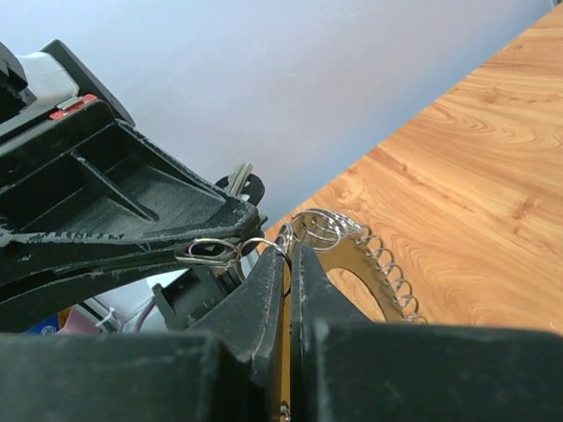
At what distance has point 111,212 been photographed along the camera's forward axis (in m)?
0.161

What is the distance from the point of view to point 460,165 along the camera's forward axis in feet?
1.858

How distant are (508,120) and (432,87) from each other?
222 mm

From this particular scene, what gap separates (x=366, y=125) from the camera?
765 mm

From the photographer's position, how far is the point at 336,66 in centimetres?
71.6

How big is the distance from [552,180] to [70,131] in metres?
0.472

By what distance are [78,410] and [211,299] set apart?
0.400 m

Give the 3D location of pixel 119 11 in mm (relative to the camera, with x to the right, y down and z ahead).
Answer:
(-231, -286, 611)

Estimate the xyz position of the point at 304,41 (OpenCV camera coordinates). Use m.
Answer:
(0.038, -0.275, 0.690)

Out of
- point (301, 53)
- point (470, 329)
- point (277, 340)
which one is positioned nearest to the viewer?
point (470, 329)

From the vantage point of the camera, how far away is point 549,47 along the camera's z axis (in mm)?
646

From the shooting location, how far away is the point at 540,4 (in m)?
0.764

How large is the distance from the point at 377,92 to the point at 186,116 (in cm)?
33.2

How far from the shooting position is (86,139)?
17.1cm

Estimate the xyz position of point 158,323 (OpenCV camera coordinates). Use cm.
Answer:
(-20.4, 18.6, 72.0)

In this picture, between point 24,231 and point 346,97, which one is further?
point 346,97

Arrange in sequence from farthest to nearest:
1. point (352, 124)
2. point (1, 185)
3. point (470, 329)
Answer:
1. point (352, 124)
2. point (1, 185)
3. point (470, 329)

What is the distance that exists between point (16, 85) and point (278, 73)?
49.1 centimetres

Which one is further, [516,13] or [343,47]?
[516,13]

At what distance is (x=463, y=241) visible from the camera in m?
0.469

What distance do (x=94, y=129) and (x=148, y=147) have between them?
2.4 centimetres

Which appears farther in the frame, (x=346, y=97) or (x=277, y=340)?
(x=346, y=97)

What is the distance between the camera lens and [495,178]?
20.03 inches
